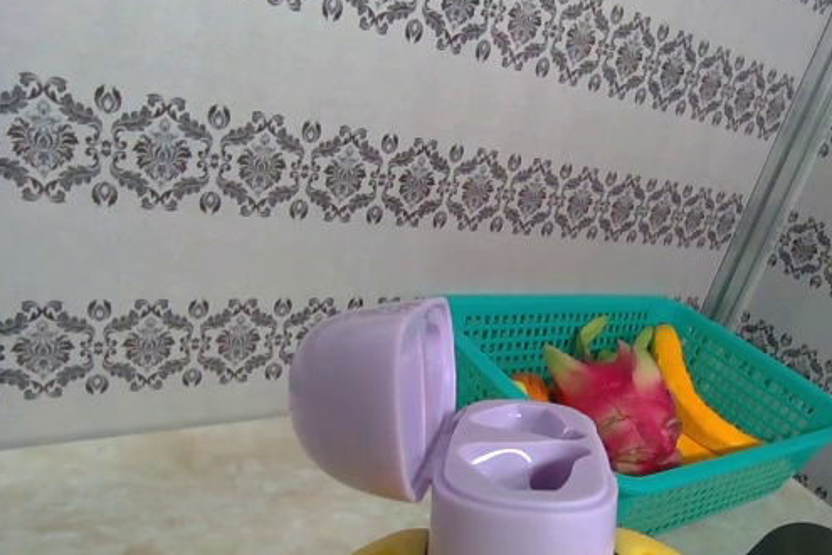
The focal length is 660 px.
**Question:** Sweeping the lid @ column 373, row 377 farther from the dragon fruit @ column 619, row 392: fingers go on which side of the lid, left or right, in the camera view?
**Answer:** Right.

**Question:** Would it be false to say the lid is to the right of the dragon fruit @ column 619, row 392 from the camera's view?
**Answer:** Yes.

